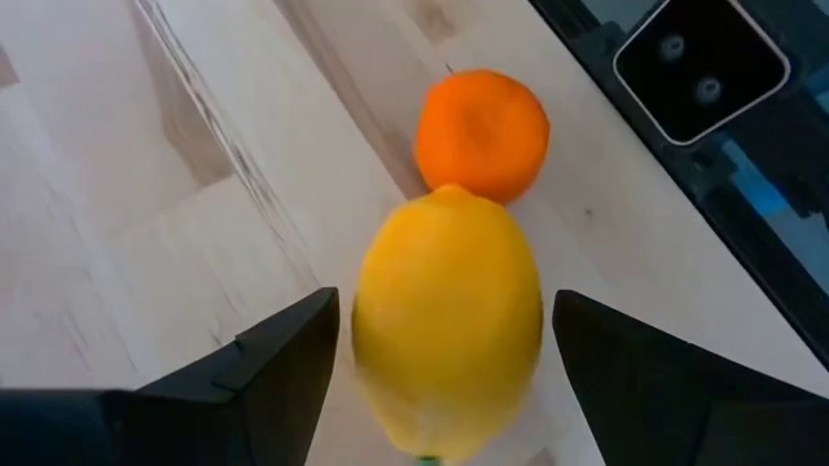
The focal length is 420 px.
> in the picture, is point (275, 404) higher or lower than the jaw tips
Point (275, 404) is lower in the picture.
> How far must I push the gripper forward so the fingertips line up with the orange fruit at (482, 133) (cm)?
Something like 2.6 centimetres.
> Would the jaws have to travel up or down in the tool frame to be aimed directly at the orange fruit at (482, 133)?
You'd move up.
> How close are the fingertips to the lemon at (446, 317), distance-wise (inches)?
Estimated at 0.7 inches.
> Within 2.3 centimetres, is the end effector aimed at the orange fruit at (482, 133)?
no
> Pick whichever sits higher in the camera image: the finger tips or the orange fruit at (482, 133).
The orange fruit at (482, 133) is higher in the camera image.
